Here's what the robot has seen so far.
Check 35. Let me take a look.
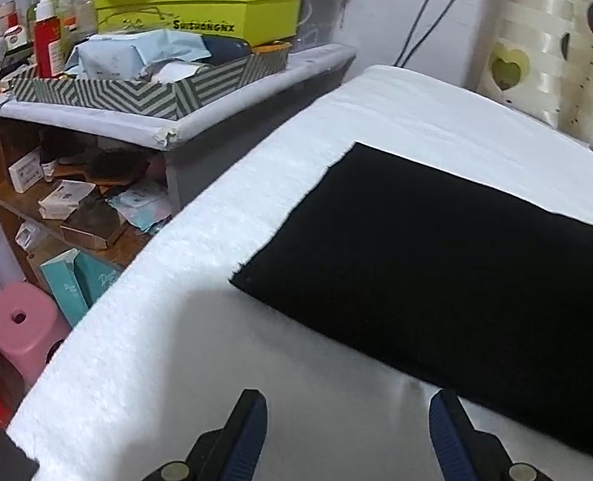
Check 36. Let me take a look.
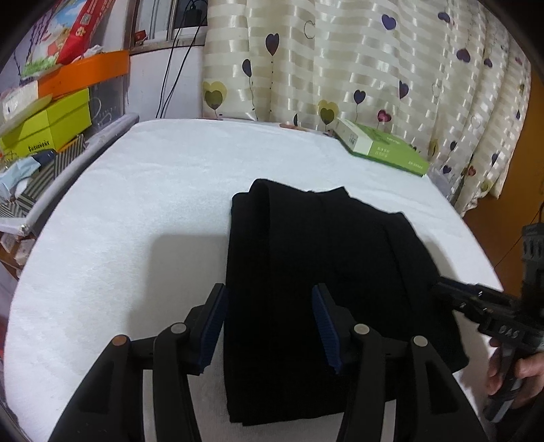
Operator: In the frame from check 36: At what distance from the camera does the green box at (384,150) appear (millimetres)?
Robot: 374 millimetres
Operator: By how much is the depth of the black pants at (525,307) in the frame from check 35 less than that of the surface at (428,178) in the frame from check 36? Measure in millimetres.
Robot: 275 millimetres
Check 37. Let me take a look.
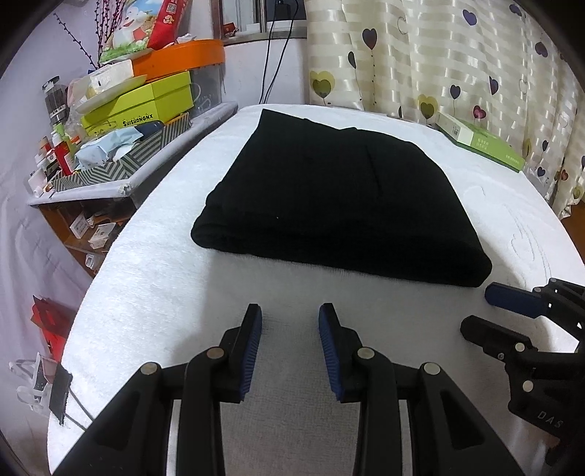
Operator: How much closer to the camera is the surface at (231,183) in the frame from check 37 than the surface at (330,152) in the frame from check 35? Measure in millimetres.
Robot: 109 millimetres
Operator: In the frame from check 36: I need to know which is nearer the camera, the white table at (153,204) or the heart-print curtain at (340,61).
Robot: The white table
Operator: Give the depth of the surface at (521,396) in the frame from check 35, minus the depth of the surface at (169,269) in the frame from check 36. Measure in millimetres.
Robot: -28 millimetres
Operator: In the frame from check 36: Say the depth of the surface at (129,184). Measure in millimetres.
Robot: 213 millimetres
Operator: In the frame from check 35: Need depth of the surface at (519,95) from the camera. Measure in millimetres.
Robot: 469 millimetres
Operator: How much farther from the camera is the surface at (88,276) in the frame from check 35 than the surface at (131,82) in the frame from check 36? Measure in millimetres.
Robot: 281 millimetres
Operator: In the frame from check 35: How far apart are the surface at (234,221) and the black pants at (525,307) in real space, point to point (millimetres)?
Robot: 154 millimetres
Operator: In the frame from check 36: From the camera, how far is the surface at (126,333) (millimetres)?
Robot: 110 millimetres
